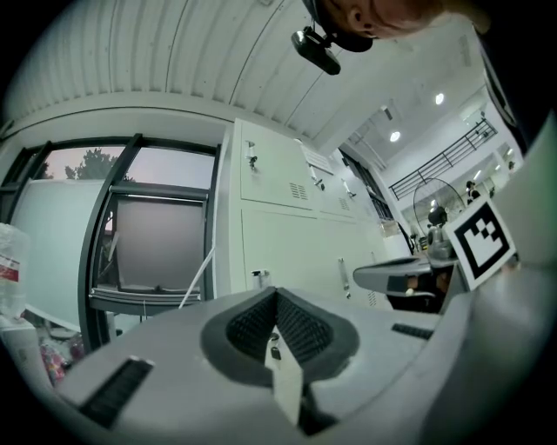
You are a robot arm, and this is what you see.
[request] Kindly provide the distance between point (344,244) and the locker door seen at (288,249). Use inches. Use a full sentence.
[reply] The distance separating point (344,244) and the locker door seen at (288,249) is roughly 10.2 in.
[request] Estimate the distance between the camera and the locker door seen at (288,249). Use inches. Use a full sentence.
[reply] The locker door seen at (288,249) has a depth from the camera of 13.1 in.
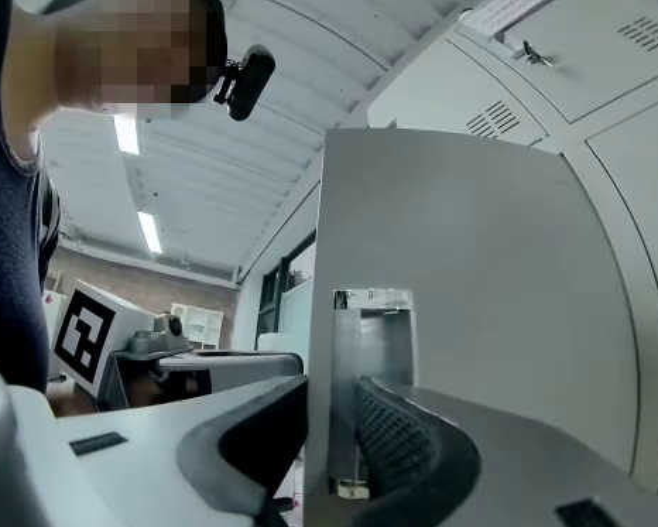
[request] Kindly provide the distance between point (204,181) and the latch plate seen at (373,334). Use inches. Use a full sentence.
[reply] The distance separating point (204,181) and the latch plate seen at (373,334) is roughly 104.0 in.
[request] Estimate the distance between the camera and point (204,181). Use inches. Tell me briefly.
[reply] Point (204,181) has a depth from the camera of 83.8 in.
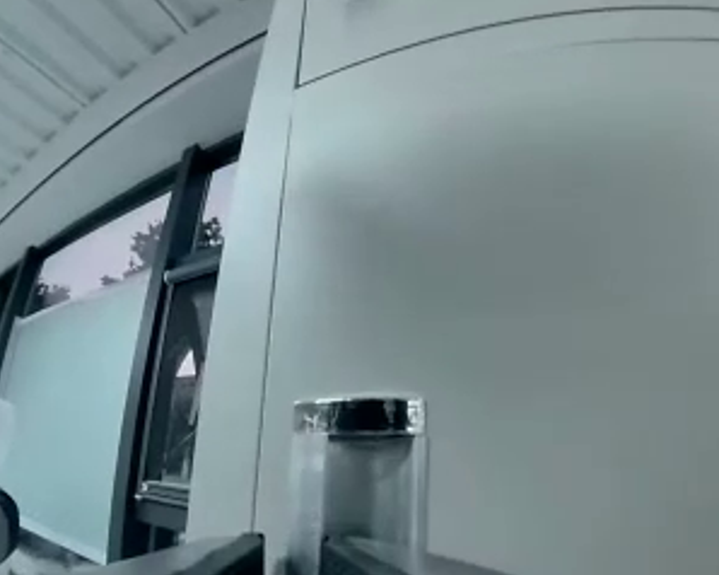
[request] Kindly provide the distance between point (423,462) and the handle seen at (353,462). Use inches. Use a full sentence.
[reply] The distance separating point (423,462) and the handle seen at (353,462) is roughly 0.8 in.
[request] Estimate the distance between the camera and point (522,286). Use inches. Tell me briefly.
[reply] Point (522,286) has a depth from the camera of 4.3 in.
